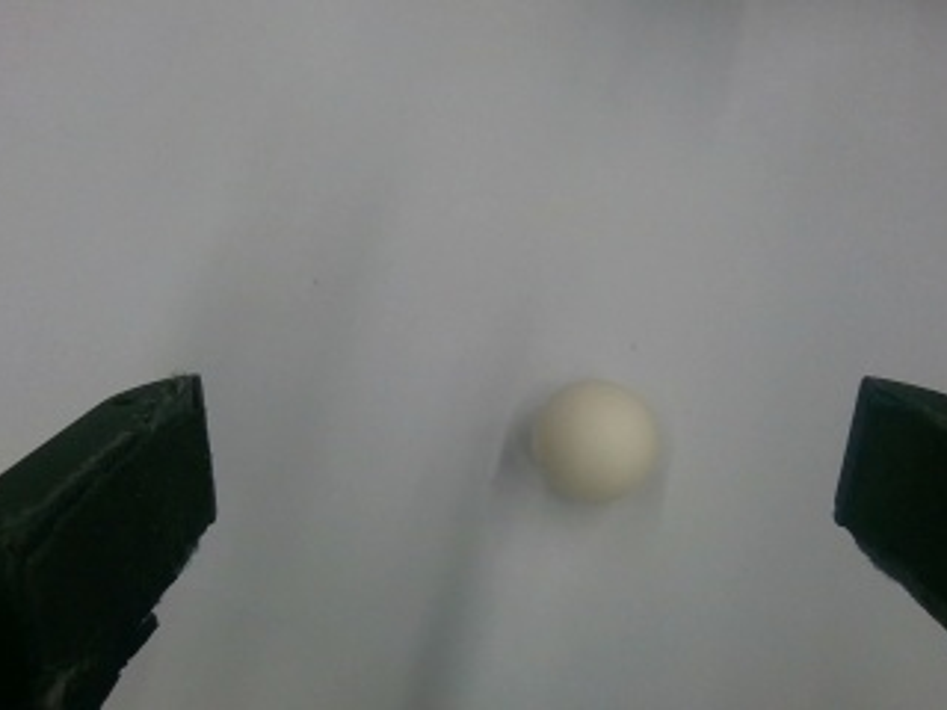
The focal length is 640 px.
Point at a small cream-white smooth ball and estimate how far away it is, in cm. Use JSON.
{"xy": [596, 433], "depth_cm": 19.9}
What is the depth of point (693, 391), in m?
0.24
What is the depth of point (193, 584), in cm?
22.5
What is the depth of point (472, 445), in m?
0.24
